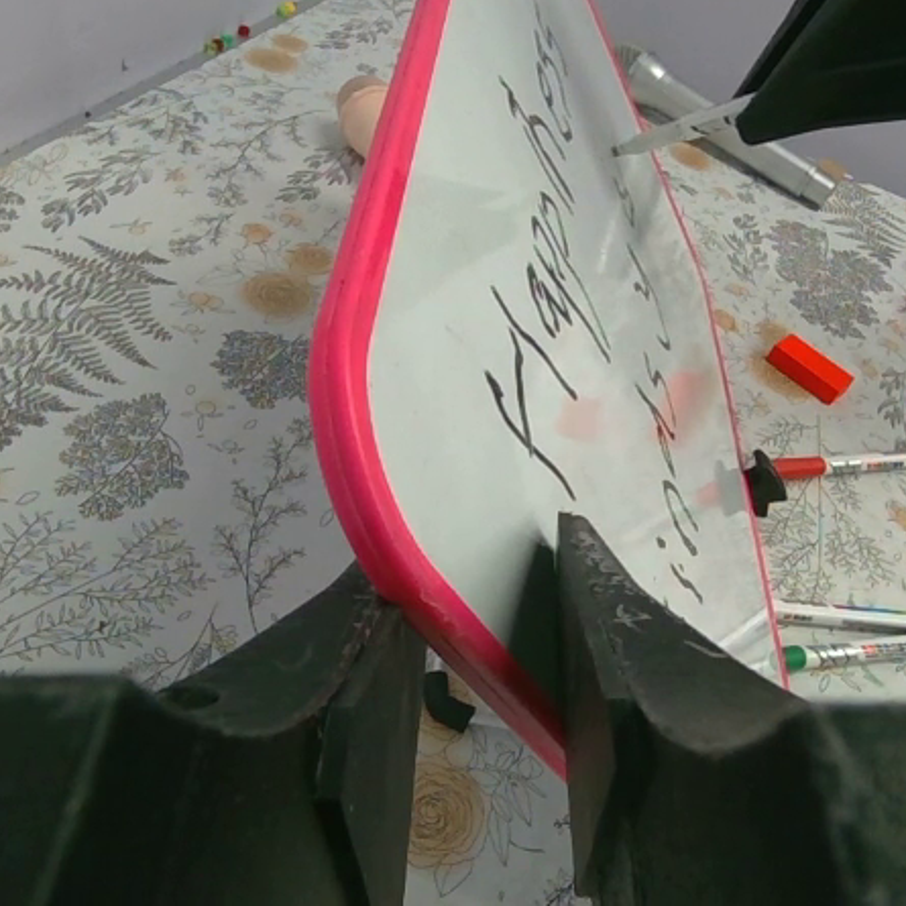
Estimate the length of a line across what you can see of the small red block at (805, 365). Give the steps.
Physical size ≈ 5.0 cm
Opposite edges: (777, 344), (842, 392)
Size in pixels = √((842 - 777)² + (392 - 344)²) = 81 px
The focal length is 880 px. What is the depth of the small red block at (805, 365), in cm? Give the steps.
Depth = focal length × physical size / size in pixels = 880 × 5.0 / 81 = 54.3 cm
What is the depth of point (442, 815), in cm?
30.7
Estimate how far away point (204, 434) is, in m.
0.40
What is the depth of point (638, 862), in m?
0.06
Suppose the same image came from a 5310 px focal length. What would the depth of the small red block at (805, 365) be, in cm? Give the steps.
Depth = focal length × physical size / size in pixels = 5310 × 5.0 / 81 = 327.8 cm
